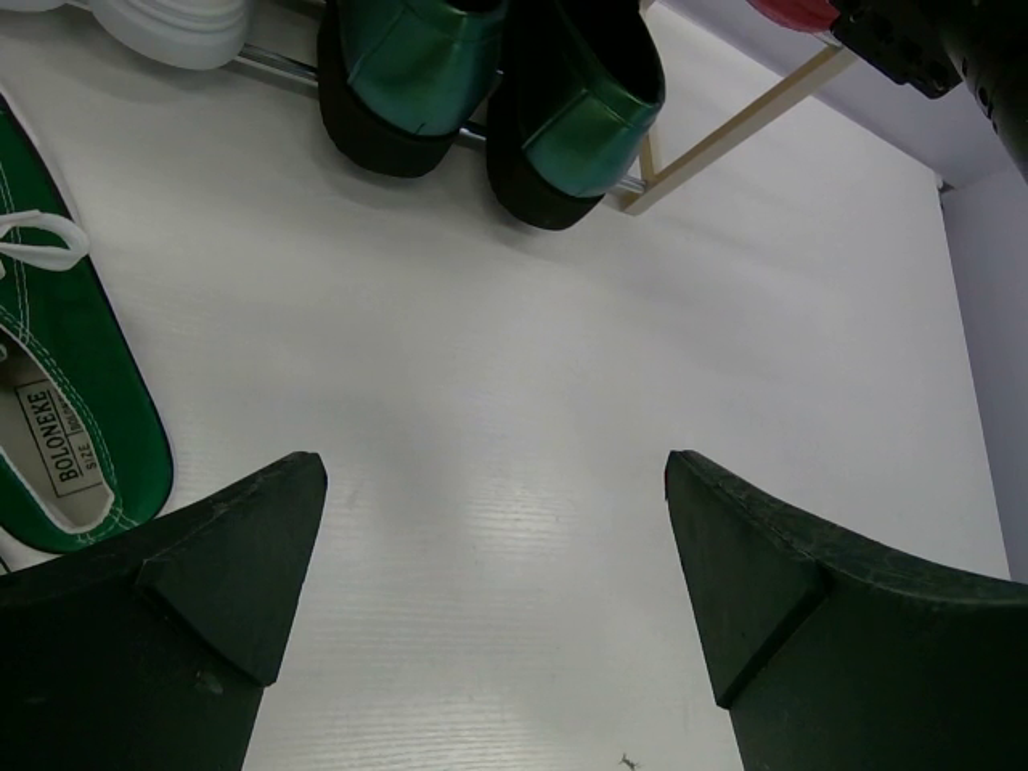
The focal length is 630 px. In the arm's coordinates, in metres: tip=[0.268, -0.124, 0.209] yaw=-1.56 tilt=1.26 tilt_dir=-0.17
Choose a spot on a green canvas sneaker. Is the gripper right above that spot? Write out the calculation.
Green canvas sneaker: at (66, 450)
Going straight down, the gripper lands at: (305, 537)
Error right in the picture ≈ -0.104 m
Error up in the picture ≈ 0.028 m
Picture right, in the arm's axes = (cos(yaw), sin(yaw)) = (cos(-1.56), sin(-1.56)) = (0.011, -1.000)
Picture up, in the arm's axes = (-sin(yaw), cos(yaw)) = (1.000, 0.011)
Move = error right * picture right + error up * picture up = -0.104 * (0.011, -1.000) + 0.028 * (1.000, 0.011) = (0.027, 0.104) m
Target = tip + move = (0.268, -0.124) + (0.027, 0.104) = (0.295, -0.020) m
Distance to move = sqrt(0.027^2 + 0.104^2) = 0.107 m
Lined up (within 0.02 m)? 0.107 >= 0.02, so no
